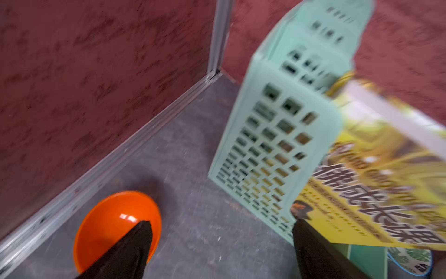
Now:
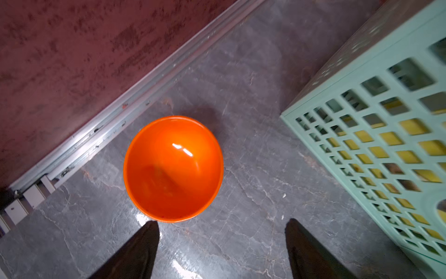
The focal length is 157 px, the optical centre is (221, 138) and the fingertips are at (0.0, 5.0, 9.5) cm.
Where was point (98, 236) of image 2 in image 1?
out of view
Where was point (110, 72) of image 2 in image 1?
[67, 165]
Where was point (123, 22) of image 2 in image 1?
[83, 132]
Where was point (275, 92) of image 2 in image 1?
[202, 160]
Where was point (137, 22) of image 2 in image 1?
[94, 129]
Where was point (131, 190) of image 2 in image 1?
[79, 264]
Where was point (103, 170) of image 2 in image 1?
[49, 258]
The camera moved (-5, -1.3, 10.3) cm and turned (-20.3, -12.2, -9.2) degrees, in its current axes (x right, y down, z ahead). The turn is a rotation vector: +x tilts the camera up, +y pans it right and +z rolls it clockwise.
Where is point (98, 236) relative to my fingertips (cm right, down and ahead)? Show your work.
Match in image 1: out of view, so can't triangulate
Depth ≈ 21.5 cm
Right of the camera ≈ -16.9 cm
Down from the camera ≈ 12.6 cm
Offset = (right, down, depth) - fingertips = (-16.9, 12.6, 21.5) - (0.0, 5.0, 9.5) = (-16.9, 7.6, 12.0) cm
If I closed now, would that point be between the fingertips? no
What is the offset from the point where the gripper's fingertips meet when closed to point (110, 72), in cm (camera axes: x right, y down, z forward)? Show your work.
Match in image 1: (67, 165)
Lens distortion: small, but non-square pixels can throw off triangulation
Depth ≈ 24.0 cm
Right of the camera ≈ -17.0 cm
Down from the camera ≈ -9.5 cm
Offset = (right, down, depth) - fingertips = (-17.0, -9.5, 24.0) - (0.0, 5.0, 9.5) = (-17.0, -14.5, 14.5) cm
If I closed now, would that point be between the fingertips? no
